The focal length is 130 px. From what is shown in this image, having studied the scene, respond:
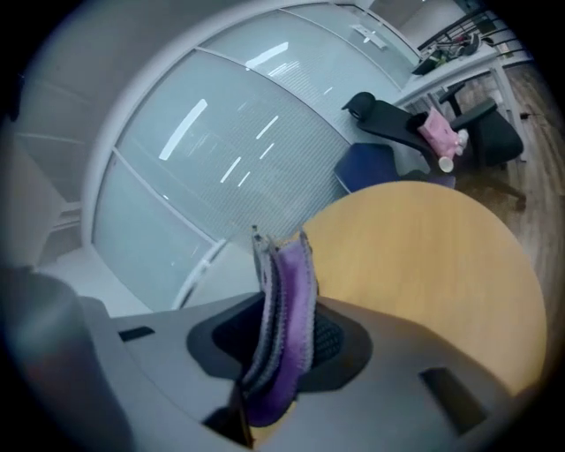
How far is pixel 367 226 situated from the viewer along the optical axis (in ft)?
1.090

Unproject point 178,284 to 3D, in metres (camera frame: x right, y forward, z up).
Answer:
(-0.807, 0.812, -0.455)

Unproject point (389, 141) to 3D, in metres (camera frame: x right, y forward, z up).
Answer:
(0.748, 0.704, 0.594)

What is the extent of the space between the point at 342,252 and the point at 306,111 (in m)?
0.894

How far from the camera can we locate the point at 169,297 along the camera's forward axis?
0.823 metres

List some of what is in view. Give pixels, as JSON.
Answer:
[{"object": "cloth", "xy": [296, 301]}]

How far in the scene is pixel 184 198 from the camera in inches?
28.45

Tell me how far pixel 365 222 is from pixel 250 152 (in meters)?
0.715

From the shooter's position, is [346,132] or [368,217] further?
[346,132]

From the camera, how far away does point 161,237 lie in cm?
73.8

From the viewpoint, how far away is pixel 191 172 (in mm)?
699

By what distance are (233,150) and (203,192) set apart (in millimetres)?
316

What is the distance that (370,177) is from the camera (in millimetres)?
680

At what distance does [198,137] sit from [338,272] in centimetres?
101.5

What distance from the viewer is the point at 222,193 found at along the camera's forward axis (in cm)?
75.2

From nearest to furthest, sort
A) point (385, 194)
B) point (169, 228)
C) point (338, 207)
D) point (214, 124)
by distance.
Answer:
1. point (385, 194)
2. point (338, 207)
3. point (214, 124)
4. point (169, 228)

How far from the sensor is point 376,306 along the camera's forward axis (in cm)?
18.3

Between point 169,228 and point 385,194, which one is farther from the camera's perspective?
point 169,228
